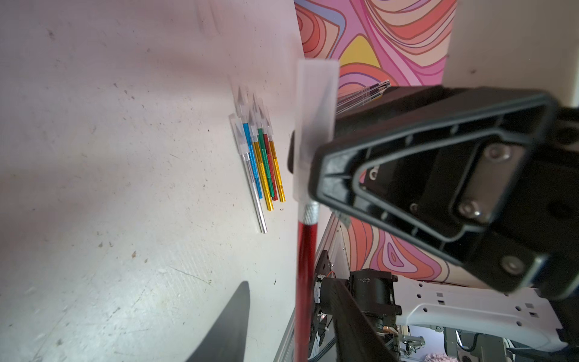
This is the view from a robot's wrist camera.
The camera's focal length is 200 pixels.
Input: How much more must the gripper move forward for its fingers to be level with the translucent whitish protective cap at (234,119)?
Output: 18.2 cm.
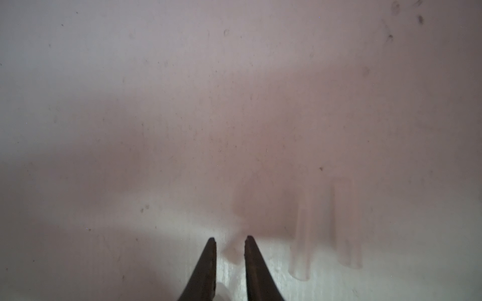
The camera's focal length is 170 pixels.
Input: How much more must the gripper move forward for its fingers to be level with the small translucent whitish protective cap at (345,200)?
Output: 1.9 cm.
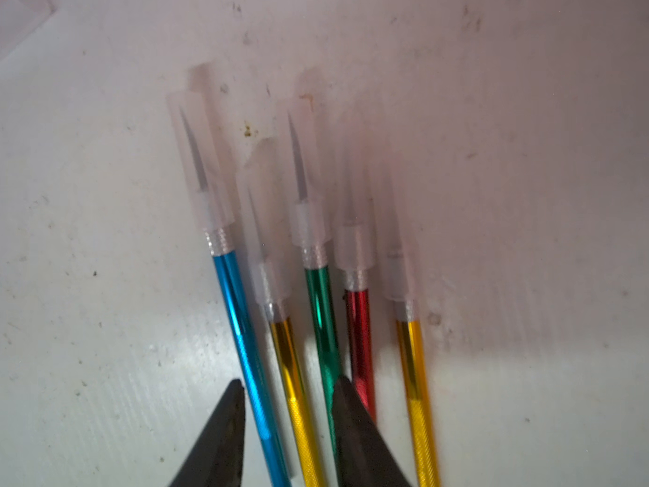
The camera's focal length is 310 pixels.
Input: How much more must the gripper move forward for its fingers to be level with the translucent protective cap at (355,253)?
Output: 2.3 cm.
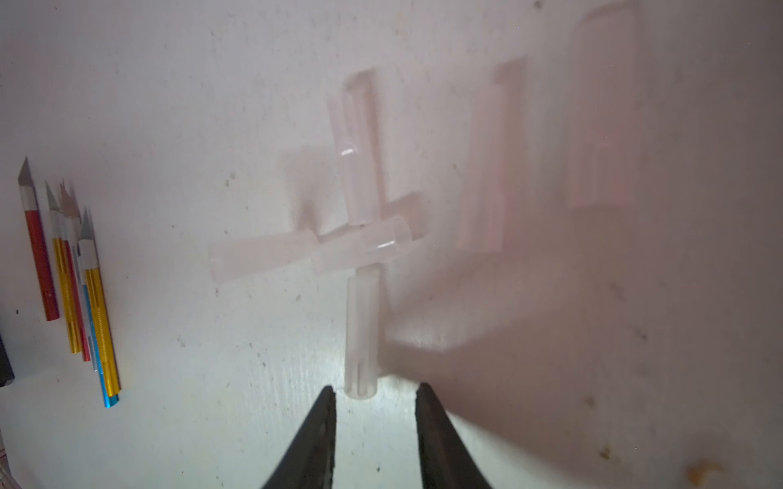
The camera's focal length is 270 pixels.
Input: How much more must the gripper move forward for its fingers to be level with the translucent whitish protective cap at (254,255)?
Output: 5.4 cm.
